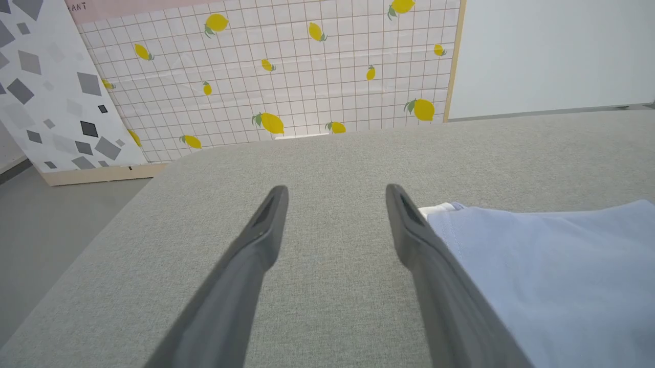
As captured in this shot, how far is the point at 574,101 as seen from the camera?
111.5cm

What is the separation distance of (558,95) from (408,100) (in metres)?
0.769

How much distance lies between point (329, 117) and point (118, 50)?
0.744 metres

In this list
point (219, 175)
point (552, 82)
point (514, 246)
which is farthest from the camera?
point (552, 82)

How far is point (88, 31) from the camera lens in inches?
29.71

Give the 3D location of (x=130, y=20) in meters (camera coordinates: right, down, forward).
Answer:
(-0.621, -0.487, 0.749)

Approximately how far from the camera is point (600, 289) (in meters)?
0.176

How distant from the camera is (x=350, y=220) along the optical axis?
265 millimetres

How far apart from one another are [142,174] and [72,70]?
0.445 meters

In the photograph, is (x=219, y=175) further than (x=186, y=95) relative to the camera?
No

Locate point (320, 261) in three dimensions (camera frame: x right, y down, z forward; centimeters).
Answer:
(-0.7, 8.0, 22.9)

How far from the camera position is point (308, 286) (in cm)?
21.3

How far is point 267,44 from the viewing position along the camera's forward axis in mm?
811

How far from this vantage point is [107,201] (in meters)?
0.983

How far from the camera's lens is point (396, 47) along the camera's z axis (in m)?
0.832

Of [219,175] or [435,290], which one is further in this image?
[219,175]

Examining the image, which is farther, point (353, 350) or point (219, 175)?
point (219, 175)

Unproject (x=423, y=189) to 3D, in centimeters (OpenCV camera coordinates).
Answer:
(11.3, 1.7, 29.2)

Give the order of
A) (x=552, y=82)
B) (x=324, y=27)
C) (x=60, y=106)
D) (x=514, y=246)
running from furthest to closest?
(x=552, y=82), (x=60, y=106), (x=324, y=27), (x=514, y=246)

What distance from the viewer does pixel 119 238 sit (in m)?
0.298

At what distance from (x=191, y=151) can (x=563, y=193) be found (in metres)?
1.115

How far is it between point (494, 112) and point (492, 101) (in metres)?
0.055

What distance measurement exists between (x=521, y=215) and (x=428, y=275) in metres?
0.232
